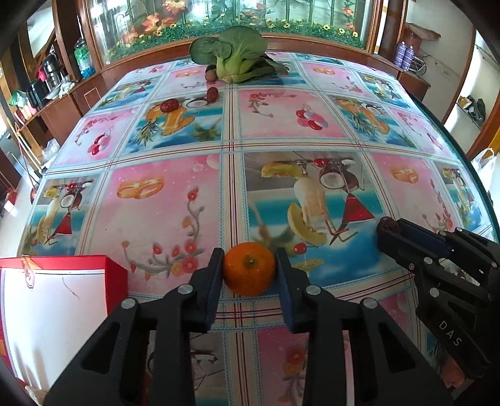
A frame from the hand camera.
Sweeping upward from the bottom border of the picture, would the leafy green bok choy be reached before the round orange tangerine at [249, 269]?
No

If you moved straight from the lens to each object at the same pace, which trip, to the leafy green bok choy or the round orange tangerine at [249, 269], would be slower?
The leafy green bok choy

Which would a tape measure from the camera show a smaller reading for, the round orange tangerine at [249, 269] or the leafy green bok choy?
The round orange tangerine

